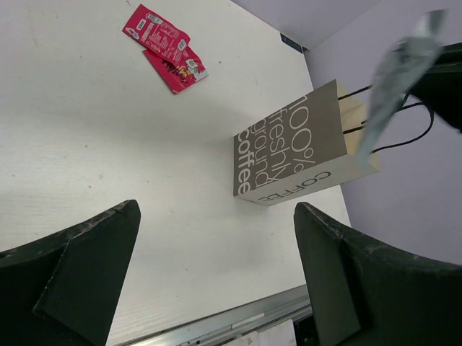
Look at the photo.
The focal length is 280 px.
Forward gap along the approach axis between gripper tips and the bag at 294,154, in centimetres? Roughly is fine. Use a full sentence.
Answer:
Looking down the gripper's axis, the fingertips are behind the bag at 294,154 by 22 cm.
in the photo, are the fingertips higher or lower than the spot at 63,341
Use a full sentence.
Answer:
The fingertips are higher in the photo.
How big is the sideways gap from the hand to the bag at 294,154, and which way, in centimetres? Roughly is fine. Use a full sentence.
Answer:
For the fingers to line up with the bag at 294,154, the hand should shift 11 cm to the right.
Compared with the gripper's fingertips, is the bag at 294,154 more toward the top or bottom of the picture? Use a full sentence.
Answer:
The bag at 294,154 is nearer the top of the picture than the gripper's fingertips.
